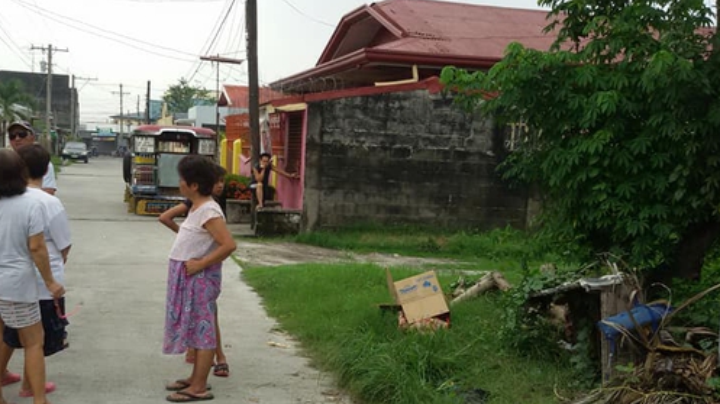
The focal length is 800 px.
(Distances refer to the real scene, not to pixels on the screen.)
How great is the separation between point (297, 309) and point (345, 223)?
6853 millimetres

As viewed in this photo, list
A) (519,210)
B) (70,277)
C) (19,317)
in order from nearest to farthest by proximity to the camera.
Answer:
(19,317) → (70,277) → (519,210)

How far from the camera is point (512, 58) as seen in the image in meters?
5.89

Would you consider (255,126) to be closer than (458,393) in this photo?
No

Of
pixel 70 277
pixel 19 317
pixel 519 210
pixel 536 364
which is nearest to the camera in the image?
pixel 19 317

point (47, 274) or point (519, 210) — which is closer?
point (47, 274)

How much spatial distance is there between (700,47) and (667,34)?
24 centimetres

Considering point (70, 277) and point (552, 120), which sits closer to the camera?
point (552, 120)

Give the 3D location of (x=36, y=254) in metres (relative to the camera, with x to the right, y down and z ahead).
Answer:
(-1.79, 0.29, 4.37)

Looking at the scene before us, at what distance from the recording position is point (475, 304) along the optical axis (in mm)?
7290

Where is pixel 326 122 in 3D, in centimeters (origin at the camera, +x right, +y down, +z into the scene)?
(-60, -142, 1441)

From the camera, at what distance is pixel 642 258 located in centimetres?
559

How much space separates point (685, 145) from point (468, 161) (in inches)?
387

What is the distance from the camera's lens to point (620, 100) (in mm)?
5565

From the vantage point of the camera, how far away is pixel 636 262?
5614 mm

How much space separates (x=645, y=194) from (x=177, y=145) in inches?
595

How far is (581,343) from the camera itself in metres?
5.20

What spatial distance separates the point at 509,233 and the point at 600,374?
258 centimetres

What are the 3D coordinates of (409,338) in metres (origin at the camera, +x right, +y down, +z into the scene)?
(0.37, 1.03, 6.05)

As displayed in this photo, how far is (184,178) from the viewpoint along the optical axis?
202 inches

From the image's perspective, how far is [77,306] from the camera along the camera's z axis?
7.93 meters

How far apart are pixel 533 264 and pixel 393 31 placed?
9.48 metres

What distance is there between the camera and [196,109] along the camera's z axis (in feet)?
172
